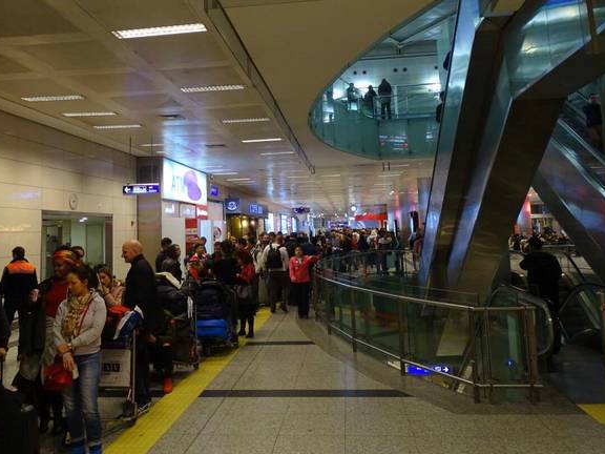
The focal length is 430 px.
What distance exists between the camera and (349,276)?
783cm

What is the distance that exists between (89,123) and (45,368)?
7195 millimetres

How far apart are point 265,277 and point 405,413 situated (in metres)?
6.63

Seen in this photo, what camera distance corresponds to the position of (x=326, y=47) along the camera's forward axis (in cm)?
603

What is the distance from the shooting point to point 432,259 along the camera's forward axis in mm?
9757

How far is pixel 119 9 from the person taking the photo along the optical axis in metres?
4.57

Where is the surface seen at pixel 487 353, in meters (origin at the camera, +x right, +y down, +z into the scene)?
(1.90, 1.30, 4.60)

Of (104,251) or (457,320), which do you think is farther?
(104,251)

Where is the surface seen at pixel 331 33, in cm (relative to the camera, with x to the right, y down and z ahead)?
(36, -249, 561)

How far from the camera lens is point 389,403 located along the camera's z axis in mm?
4366

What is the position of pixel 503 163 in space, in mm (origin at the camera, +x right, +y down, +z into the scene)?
(2928, -930, 6564)

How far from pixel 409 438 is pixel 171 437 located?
196cm

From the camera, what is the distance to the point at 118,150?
11890 mm

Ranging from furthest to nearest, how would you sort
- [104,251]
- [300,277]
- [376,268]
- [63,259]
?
1. [376,268]
2. [104,251]
3. [300,277]
4. [63,259]

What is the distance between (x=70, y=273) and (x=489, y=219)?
6.70 meters

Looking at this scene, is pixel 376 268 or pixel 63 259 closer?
pixel 63 259

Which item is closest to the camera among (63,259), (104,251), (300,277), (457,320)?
(63,259)

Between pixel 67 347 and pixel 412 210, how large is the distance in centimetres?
2474

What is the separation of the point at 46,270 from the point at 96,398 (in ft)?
24.6

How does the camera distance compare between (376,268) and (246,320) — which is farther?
(376,268)

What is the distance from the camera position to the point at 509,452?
3.35m

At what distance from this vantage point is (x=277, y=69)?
668cm

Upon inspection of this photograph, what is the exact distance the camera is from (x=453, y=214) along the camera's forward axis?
8.69m
